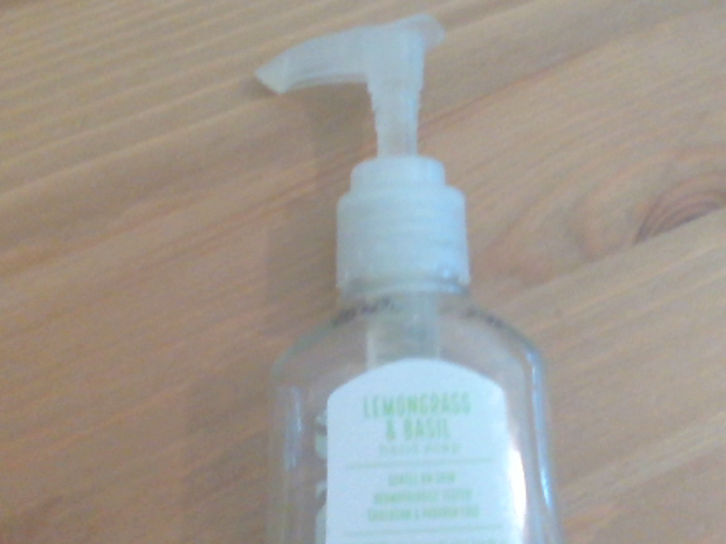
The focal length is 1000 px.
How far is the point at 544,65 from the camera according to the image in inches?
9.34

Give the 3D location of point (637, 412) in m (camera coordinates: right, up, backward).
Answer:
(0.060, -0.031, -0.220)

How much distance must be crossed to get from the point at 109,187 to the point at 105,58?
0.031m

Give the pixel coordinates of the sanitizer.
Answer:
[412,490]

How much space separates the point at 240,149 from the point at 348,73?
31mm

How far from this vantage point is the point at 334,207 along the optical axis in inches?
8.91

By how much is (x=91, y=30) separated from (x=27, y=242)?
5.2 centimetres

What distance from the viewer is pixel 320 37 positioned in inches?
9.21

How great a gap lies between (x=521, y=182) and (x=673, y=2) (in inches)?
2.40

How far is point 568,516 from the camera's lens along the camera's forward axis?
21.4 cm

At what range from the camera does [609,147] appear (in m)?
0.233

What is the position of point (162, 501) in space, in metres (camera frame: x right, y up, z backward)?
(-0.041, -0.048, -0.210)

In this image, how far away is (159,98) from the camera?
0.230 meters

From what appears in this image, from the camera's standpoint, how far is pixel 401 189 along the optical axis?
20.4 centimetres

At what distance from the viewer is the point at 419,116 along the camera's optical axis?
0.764 ft
